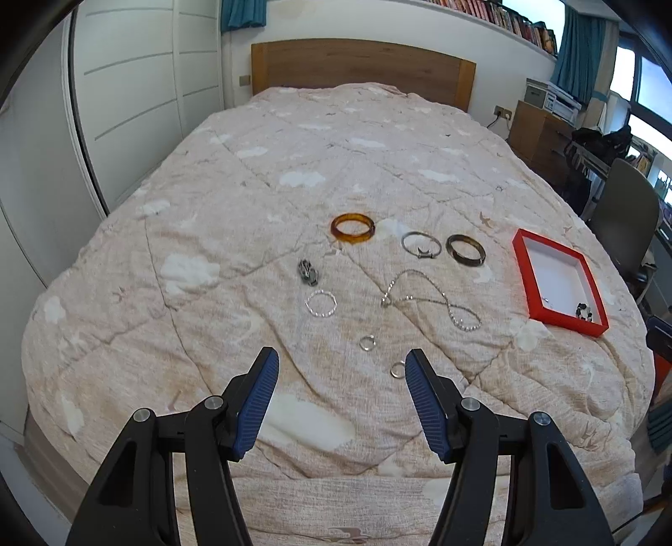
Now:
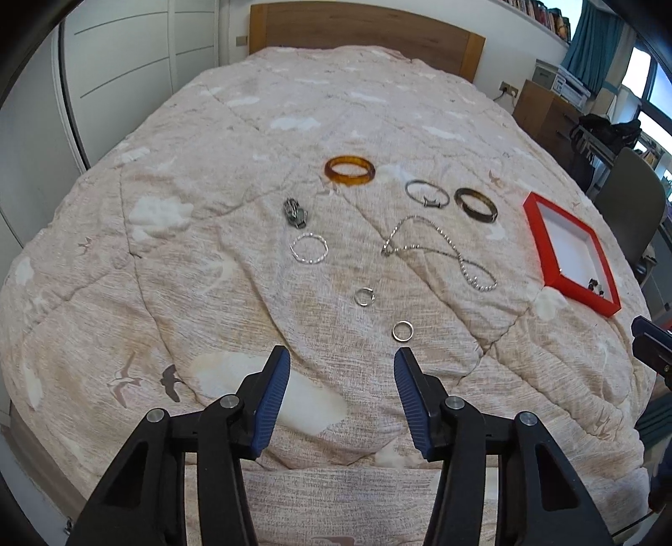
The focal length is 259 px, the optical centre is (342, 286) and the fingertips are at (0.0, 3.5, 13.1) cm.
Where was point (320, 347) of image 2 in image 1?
[333, 384]
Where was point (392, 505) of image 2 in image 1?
[391, 506]
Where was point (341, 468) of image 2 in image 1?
[350, 477]
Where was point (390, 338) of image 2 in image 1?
[389, 375]
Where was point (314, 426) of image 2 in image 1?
[329, 444]
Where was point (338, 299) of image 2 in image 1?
[346, 346]
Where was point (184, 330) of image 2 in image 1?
[222, 373]
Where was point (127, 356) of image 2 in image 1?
[173, 394]
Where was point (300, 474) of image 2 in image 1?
[319, 481]
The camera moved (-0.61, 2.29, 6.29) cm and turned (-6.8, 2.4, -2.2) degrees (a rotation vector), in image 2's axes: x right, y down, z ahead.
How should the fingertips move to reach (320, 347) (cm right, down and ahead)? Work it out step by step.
Same point in image 1: (333, 384)
Lens distortion: small
Without the rotation = (333, 384) rotated by (6.8, -2.4, 2.2) degrees = (320, 350)
Disparity in y = 350 - 347 = 3 px, too small to triangulate
Depth ≈ 22.1 cm
Right of the camera = (x - centre x) · depth / focal length = (320 - 342) · 22.1 / 259 = -1.9 cm
Down from the camera = (y - centre y) · depth / focal length = (347 - 286) · 22.1 / 259 = 5.2 cm
Offset = (right, down, depth) - fingertips = (-1.9, 5.2, 22.1) - (0.0, 3.5, 13.1) = (-1.9, 1.7, 9.0) cm
Between the fingers? no
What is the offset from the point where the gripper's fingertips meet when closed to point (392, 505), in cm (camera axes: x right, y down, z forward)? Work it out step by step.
Same point in image 1: (391, 506)
Lens distortion: too large to triangulate
Depth ≈ 13.8 cm
Right of the camera ≈ 3.7 cm
Down from the camera ≈ 16.2 cm
Offset = (right, down, depth) - fingertips = (3.7, 16.2, 13.8) - (0.0, 3.5, 13.1) = (3.7, 12.7, 0.7) cm
Between the fingers? no
